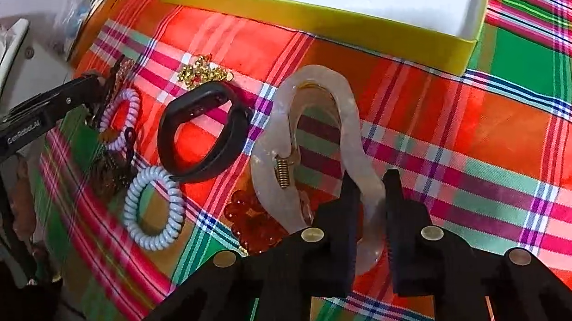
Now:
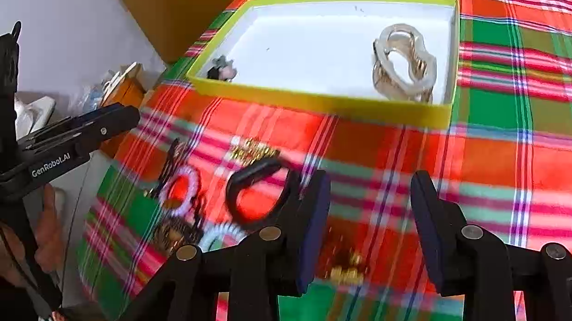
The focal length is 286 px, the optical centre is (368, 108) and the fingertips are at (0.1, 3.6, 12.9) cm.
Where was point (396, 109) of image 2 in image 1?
[395, 34]
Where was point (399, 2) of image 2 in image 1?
out of view
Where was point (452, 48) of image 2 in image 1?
out of view
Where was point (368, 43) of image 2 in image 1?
out of view
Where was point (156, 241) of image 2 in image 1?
[93, 180]
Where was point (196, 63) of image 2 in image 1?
out of view
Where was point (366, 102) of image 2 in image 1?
[355, 19]
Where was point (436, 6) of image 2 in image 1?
out of view
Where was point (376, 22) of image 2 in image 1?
out of view
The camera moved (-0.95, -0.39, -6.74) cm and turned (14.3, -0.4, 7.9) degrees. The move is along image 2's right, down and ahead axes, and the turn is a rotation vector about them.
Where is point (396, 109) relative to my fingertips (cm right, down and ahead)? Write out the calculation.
Match in image 1: (395, 34)
Lens distortion: small
With the camera's turn undone = (395, 34) rotated by (-14.3, 0.4, -7.9) degrees = (391, 104)
Shift in x = 391 - 396 = -5 px, too small to triangulate
Depth by eye ≈ 21.9 cm
Right of the camera = (x - centre x) · depth / focal length = (396 - 368) · 21.9 / 286 = 2.1 cm
Down from the camera = (y - centre y) · depth / focal length = (109 - 108) · 21.9 / 286 = 0.1 cm
From the fingertips = (right, down, depth) - fingertips = (2.1, 0.1, 21.9) - (0.1, 3.6, 12.9) = (2.0, -3.5, 9.0) cm
Between the fingers? no
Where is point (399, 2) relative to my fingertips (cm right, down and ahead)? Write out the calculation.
Match in image 1: out of view, so can't triangulate
Depth by eye ≈ 30.8 cm
Right of the camera ≈ 3.5 cm
Down from the camera ≈ -12.1 cm
From the fingertips = (right, down, depth) - fingertips = (3.5, -12.1, 30.8) - (0.1, 3.6, 12.9) = (3.4, -15.7, 17.9) cm
Between the fingers? no
